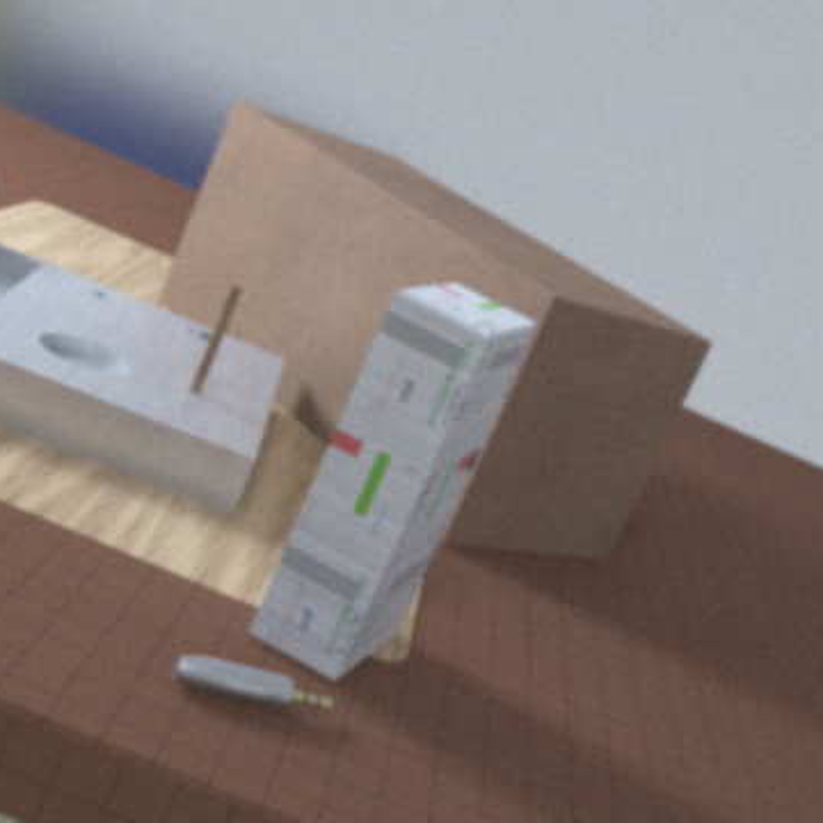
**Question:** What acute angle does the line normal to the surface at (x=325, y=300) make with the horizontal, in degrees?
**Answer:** 0

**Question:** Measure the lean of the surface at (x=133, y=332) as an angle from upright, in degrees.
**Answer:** 90

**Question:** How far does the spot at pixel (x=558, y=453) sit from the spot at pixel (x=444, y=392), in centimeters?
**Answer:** 20

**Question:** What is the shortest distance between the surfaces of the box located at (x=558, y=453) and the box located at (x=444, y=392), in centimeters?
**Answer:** 10

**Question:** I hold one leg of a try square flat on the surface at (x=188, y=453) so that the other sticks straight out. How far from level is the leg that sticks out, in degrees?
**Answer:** 0

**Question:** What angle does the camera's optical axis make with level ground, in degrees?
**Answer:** 14

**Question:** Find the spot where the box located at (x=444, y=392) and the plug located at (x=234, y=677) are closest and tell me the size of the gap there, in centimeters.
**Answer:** 2

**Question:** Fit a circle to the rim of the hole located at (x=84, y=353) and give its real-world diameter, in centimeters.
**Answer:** 3

